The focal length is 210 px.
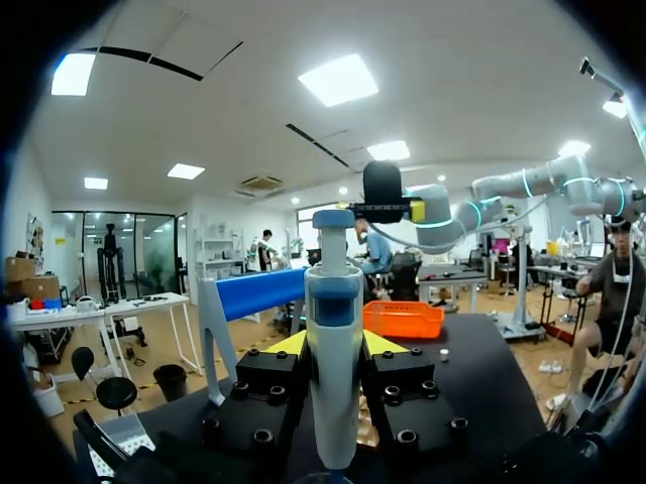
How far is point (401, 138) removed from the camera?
2735 mm

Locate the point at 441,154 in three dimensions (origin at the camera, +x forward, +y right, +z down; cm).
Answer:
(318.2, 191.9, -173.9)

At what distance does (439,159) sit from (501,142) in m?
1.30

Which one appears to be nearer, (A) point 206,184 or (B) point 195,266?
(A) point 206,184

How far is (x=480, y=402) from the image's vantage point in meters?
0.26

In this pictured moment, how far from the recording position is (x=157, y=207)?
4.21 meters

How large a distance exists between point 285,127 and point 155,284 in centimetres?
505.3

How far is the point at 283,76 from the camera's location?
4.603ft

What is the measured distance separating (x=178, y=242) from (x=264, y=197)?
9.308 feet

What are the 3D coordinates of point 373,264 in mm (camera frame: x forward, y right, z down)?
(2779, 529, 162)

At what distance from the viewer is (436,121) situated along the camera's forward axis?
2.17 metres

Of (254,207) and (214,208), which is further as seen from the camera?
(254,207)

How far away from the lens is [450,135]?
248.6cm

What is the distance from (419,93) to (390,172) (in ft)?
7.19

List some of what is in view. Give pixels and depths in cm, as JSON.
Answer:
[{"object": "pipette", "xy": [333, 383], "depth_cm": 9.1}]

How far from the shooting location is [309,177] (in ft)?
14.19

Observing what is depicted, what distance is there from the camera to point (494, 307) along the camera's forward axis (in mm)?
2799

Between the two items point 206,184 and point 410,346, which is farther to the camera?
point 206,184
